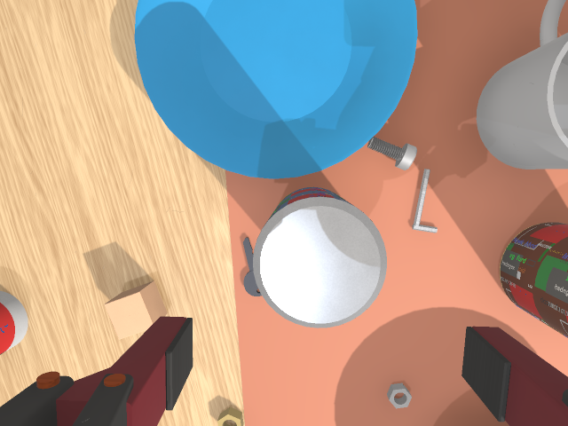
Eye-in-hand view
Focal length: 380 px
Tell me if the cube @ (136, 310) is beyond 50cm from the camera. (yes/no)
no
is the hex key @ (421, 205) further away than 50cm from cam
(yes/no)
no
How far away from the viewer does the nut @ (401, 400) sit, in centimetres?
31.4cm
